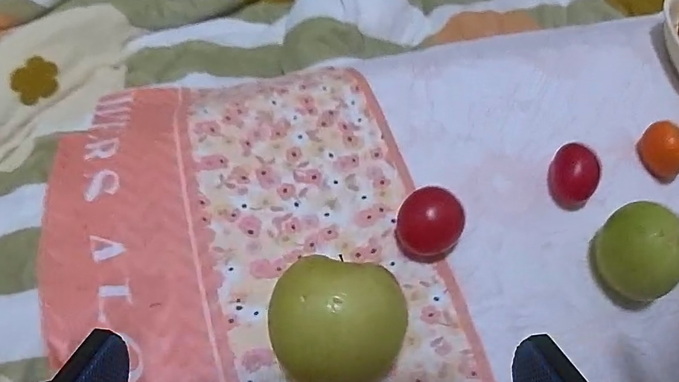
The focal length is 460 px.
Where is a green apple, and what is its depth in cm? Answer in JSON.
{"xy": [336, 319], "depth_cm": 15.6}
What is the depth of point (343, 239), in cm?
22.1
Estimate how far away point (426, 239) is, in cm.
20.3
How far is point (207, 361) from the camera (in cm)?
18.9
